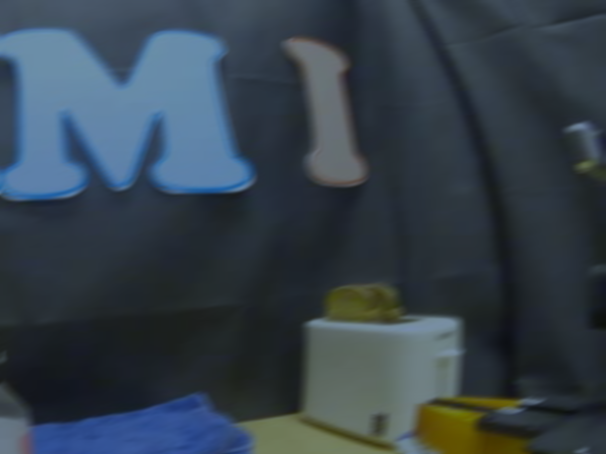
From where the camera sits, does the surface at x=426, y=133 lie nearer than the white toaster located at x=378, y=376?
no
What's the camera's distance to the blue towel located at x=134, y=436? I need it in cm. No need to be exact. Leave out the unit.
53
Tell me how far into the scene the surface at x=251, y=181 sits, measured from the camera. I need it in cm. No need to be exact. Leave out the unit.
79
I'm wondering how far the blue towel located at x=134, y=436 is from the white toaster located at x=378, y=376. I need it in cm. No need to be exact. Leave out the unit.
33
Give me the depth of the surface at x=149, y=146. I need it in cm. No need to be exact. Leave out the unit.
70
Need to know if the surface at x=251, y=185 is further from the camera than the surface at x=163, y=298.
yes
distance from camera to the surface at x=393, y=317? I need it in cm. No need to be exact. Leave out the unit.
67
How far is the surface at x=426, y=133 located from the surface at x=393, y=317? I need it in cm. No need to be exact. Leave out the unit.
63
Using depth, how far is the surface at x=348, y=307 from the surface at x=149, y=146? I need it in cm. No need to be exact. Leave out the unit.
40
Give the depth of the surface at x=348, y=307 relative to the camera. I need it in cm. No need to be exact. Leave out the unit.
72
